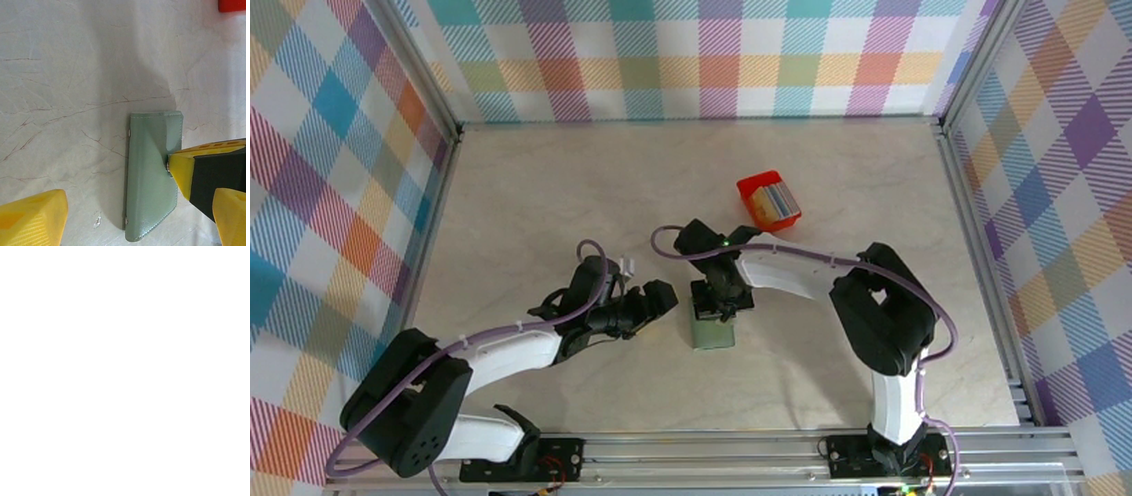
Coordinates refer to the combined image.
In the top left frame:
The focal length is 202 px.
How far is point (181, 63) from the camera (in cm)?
20.8
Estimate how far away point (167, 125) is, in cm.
17.8
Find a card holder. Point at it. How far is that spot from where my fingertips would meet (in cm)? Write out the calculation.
Where the fingertips would meet: at (139, 199), depth ≈ 9.3 cm
Card holder: at (151, 189), depth ≈ 17.1 cm
Forward = object depth − fingertip depth = 17.1 − 9.3 = 7.8 cm
Right of the fingertips ≈ 1.1 cm
Down from the fingertips ≈ 2.1 cm
Straight-line distance = √(forward² + right² + down²) = √(7.8² + 1.1² + 2.1²) = 8.2 cm
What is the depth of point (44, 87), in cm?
10.7
